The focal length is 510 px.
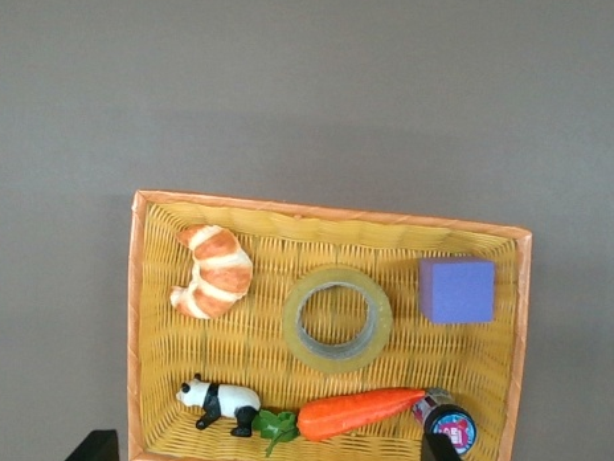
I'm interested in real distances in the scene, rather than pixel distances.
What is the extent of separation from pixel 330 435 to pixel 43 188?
0.41 metres

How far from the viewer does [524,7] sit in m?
0.56

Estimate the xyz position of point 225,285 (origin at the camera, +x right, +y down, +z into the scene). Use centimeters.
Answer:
(-8.2, 5.6, 51.4)

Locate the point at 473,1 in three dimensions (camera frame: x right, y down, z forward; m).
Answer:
(0.176, -0.241, 0.562)

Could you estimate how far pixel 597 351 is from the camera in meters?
0.57

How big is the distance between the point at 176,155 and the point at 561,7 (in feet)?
1.45

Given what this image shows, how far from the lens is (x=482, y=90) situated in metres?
0.56

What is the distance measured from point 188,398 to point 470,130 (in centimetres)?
42.1

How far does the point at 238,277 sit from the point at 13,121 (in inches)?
11.89

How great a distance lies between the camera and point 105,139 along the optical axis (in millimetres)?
562

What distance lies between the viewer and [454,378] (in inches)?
22.39

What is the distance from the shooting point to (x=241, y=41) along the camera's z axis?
0.56 metres

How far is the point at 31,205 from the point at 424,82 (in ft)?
1.47

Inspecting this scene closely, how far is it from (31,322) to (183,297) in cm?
18.8

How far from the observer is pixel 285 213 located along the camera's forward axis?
51.2cm

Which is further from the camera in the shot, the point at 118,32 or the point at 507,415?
the point at 118,32

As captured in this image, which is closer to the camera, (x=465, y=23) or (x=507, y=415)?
(x=507, y=415)

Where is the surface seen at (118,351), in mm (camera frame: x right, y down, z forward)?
(-214, 137, 569)

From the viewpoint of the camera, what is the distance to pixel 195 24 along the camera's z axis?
1.835 feet

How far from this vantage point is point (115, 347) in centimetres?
56.9
